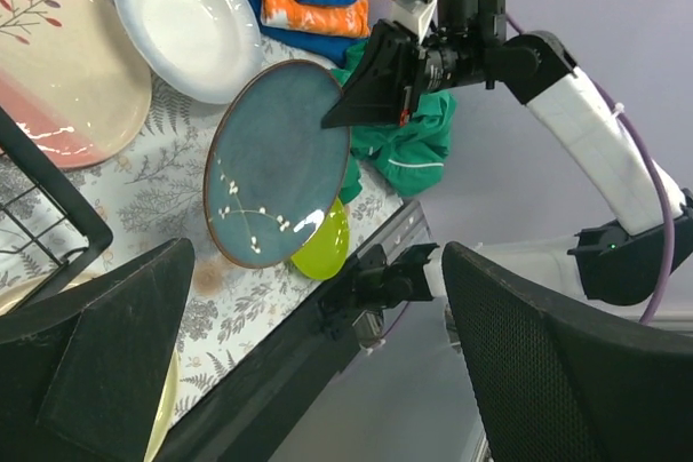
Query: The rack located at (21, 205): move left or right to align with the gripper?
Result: right
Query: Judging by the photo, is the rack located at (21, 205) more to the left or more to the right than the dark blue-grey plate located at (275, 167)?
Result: left
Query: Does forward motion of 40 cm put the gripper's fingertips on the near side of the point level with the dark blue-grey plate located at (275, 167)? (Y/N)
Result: N.
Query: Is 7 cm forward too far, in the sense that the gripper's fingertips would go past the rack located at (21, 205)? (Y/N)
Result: N.
